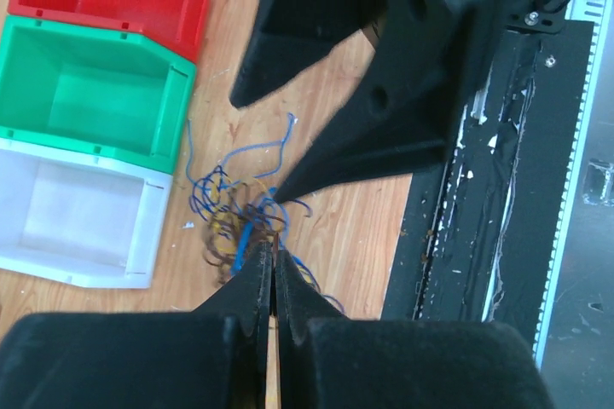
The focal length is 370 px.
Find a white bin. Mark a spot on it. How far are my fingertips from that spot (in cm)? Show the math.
Where the fingertips would meet: pixel (273, 254), depth ≈ 14.9 cm
White bin: pixel (61, 212), depth ≈ 42.0 cm
Ahead = object depth − fingertip depth = 42.0 − 14.9 = 27.1 cm
Right of the fingertips ≈ -24.4 cm
Down from the fingertips ≈ -1.4 cm
Distance = √(ahead² + right² + down²) = √(27.1² + (-24.4)² + (-1.4)²) = 36.5 cm
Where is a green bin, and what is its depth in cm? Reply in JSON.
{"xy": [89, 95], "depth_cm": 42.8}
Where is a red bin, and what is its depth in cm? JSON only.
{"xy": [169, 20], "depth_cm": 42.9}
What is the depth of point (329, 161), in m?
0.153
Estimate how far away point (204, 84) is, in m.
0.422
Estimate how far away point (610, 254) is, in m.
0.377
